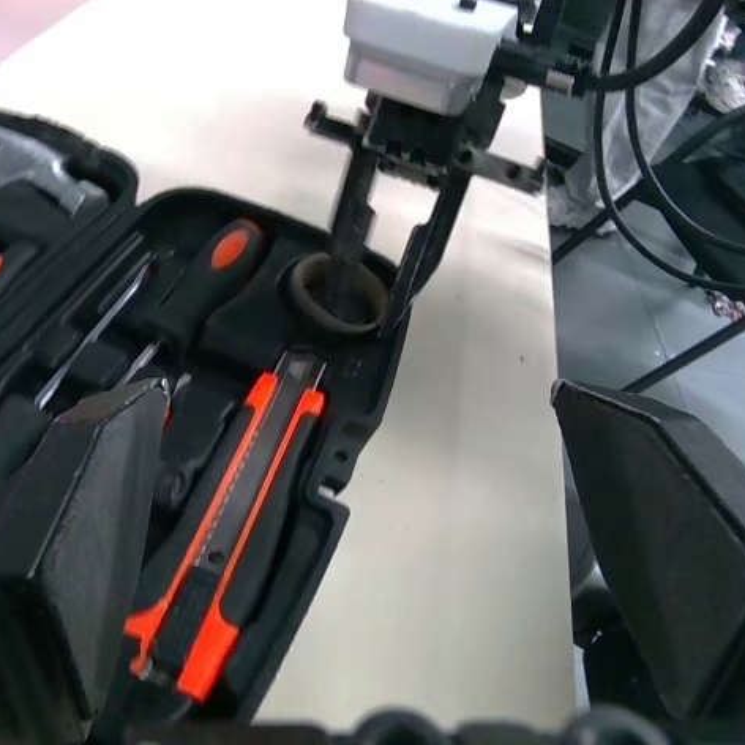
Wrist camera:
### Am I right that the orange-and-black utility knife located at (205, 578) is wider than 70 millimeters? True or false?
False.

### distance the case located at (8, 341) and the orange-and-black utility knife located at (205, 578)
Approx. 114 millimeters.

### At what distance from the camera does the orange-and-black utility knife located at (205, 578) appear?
Approx. 194 millimeters.

